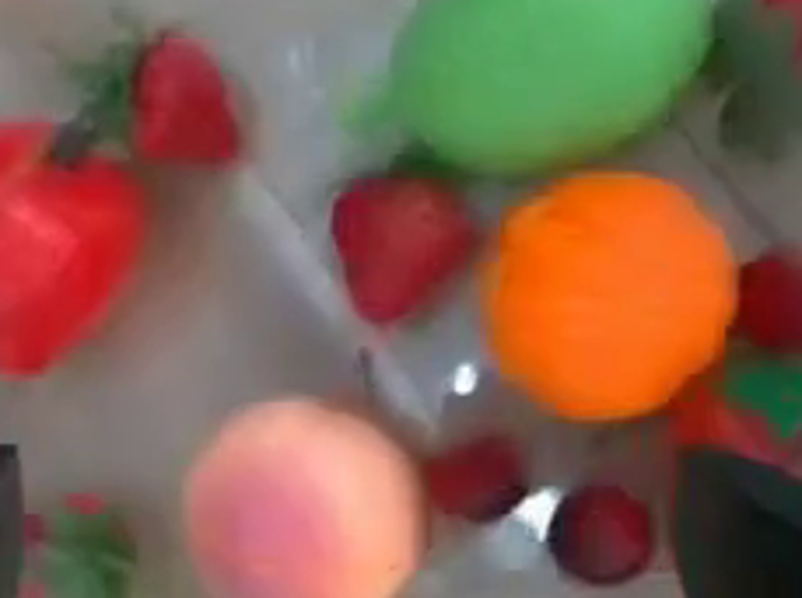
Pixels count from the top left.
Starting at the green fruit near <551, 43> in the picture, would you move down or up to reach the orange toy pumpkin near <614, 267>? Down
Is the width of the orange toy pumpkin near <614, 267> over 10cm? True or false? False
